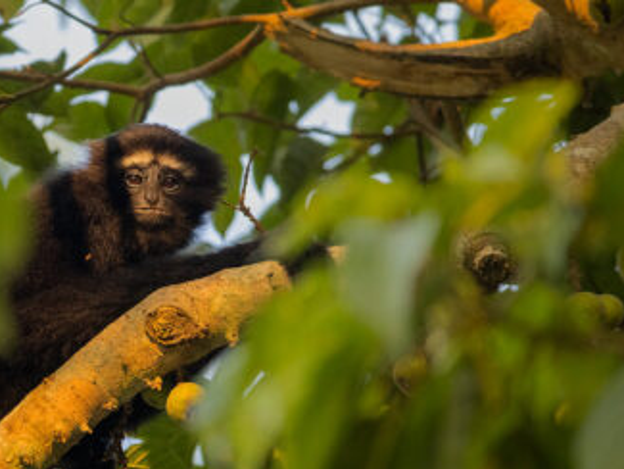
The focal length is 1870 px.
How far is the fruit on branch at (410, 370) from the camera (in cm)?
497.3
